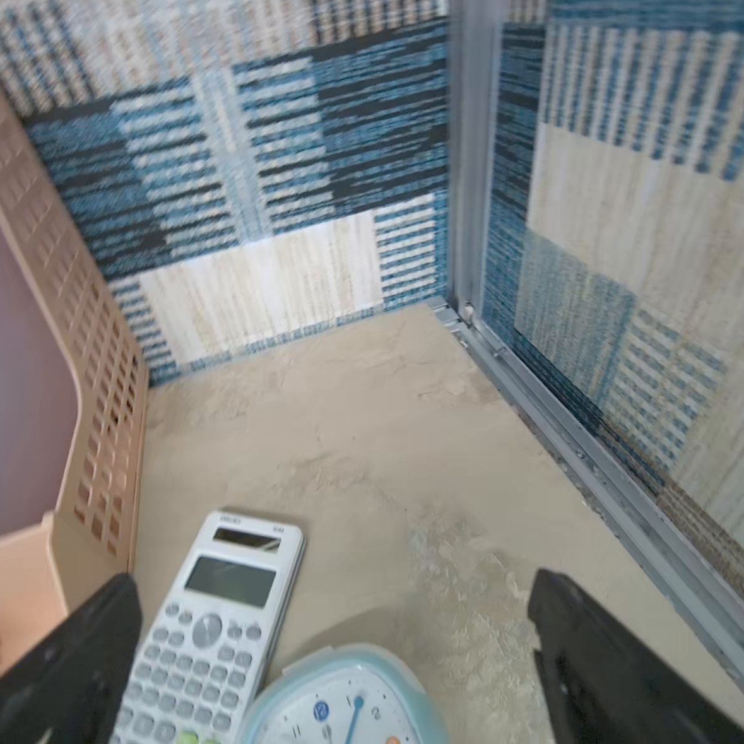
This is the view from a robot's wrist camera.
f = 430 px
Should the white calculator @ (214, 632) go left or right if it is to be horizontally centred in this photo? Right.
one word, left or right: which side of the white calculator @ (214, 632) is the pale blue alarm clock @ (347, 705) on in the picture? Right.
With this view, which vertical direction should the gripper go to line up with the pale blue alarm clock @ (347, 705)? Down.
